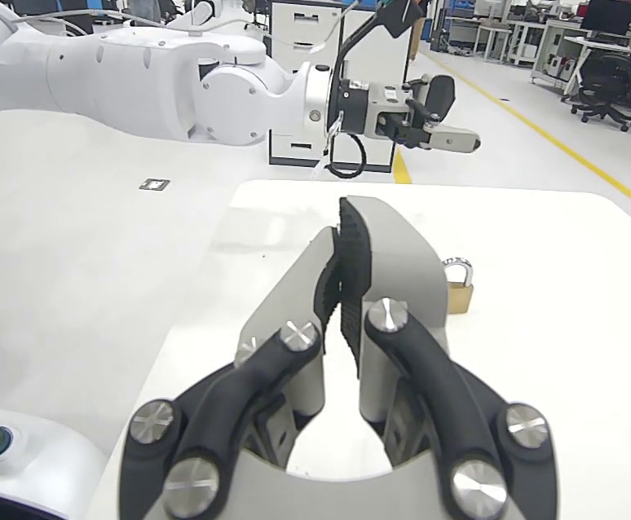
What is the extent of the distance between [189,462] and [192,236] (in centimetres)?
175.9

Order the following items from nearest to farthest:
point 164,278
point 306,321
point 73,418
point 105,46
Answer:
1. point 306,321
2. point 105,46
3. point 73,418
4. point 164,278

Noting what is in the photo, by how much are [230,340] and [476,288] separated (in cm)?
26.2

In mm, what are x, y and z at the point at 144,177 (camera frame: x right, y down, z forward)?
(-973, -469, 2188)

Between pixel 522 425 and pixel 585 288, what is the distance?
44.0 cm

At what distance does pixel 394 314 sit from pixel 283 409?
0.104 feet

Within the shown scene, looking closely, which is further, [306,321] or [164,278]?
[164,278]

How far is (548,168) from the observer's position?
7.727ft

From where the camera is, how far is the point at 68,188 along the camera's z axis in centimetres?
203.7

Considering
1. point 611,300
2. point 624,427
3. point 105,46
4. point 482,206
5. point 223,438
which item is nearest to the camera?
point 223,438

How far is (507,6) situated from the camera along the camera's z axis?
169.88 inches

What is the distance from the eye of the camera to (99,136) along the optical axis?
2.607 meters

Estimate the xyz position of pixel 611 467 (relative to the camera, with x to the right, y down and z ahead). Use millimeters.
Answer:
(203, 143, 265)

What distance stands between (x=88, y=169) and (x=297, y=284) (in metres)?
2.568

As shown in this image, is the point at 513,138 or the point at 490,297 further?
the point at 513,138

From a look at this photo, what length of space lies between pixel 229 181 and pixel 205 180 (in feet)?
0.464

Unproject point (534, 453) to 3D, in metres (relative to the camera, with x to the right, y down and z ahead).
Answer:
(0.038, 0.033, 0.068)

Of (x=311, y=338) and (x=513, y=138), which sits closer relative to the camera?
(x=311, y=338)

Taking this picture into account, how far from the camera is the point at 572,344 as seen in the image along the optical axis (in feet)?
1.173

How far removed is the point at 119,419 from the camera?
40.80 inches

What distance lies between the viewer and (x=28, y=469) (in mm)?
298

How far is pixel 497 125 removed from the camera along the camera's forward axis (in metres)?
3.035

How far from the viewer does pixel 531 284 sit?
1.410 feet
